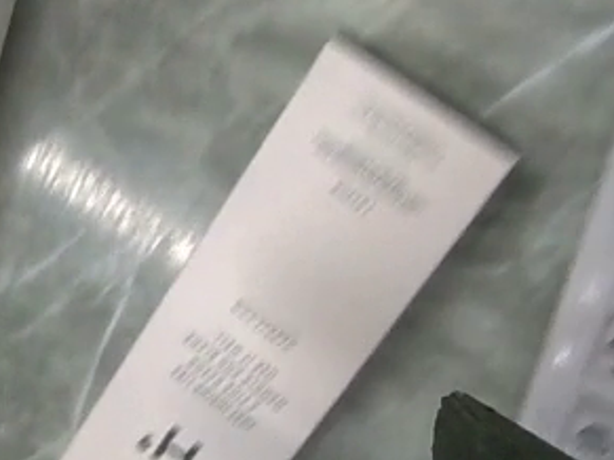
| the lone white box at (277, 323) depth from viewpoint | 0.226 metres. |
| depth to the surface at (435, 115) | 0.215 metres. |
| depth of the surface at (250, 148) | 0.258 metres. |
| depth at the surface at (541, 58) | 0.241 metres. |
